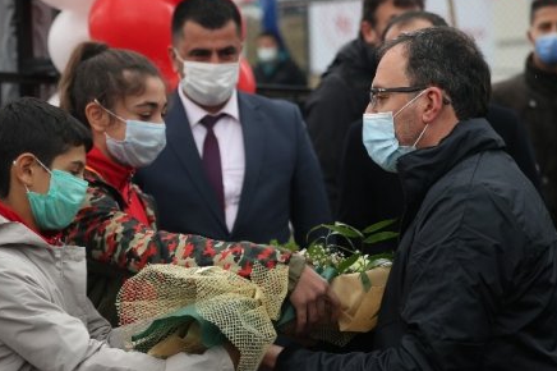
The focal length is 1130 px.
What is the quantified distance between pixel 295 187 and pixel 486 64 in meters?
1.47

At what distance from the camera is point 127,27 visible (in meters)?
5.08

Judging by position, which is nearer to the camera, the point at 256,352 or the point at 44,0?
the point at 256,352

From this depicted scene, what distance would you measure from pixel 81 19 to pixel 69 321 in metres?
2.71

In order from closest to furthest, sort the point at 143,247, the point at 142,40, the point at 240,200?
the point at 143,247 < the point at 240,200 < the point at 142,40

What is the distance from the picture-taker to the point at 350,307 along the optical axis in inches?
120

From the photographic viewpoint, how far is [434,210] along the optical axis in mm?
2793

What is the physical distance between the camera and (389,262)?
315cm

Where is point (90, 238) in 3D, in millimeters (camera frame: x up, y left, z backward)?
(-156, 555, -3332)

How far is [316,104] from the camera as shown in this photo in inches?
203

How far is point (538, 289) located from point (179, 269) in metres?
0.91

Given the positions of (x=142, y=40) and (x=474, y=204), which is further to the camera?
(x=142, y=40)

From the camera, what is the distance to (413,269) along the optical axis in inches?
110

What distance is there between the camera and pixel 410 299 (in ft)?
9.01

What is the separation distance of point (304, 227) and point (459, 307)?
5.74 ft

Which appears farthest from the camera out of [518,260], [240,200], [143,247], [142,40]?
[142,40]

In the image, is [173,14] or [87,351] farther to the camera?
[173,14]

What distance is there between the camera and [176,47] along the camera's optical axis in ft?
14.5

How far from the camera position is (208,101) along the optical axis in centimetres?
431

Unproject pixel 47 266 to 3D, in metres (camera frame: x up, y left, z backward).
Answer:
(-0.22, 0.63, -3.08)

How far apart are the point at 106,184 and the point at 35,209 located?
475 millimetres

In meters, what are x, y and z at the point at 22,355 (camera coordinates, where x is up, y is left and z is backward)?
(-0.44, 0.66, -2.92)

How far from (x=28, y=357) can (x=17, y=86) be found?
275 cm
